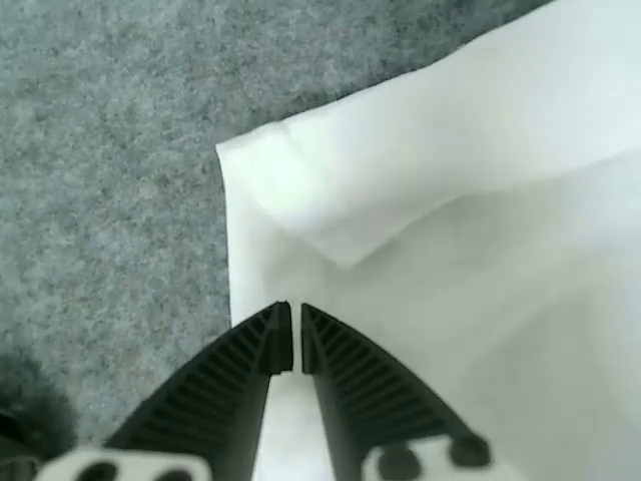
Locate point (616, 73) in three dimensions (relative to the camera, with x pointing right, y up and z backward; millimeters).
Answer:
(81, 46, -123)

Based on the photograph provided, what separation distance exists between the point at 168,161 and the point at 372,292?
7.4 cm

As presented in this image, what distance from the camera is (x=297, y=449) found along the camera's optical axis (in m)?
0.131

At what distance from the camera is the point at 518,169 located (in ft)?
0.412

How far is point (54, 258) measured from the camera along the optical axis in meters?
0.144

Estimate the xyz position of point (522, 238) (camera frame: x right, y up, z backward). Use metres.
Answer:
(0.056, 0.001, -0.125)

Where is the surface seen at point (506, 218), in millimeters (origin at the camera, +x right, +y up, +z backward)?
(51, 6, -124)

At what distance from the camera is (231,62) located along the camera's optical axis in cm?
13.8

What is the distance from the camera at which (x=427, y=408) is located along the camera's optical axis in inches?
3.44

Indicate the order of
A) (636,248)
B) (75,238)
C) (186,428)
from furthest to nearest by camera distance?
1. (75,238)
2. (636,248)
3. (186,428)

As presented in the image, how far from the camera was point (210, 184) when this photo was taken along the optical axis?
13.8cm

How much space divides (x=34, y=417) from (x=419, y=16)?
16.9cm

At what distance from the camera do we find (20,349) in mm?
145

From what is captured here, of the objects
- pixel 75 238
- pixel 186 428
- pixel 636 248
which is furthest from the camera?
pixel 75 238

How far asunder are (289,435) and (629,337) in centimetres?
9.7

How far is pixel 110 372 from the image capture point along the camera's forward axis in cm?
14.0

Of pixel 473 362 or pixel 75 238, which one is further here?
pixel 75 238

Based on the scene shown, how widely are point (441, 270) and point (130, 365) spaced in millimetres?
97

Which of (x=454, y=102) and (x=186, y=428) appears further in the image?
(x=454, y=102)

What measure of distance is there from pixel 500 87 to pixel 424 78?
0.021 m

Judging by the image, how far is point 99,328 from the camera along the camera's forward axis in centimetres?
14.1

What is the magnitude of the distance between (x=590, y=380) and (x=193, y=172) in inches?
5.02
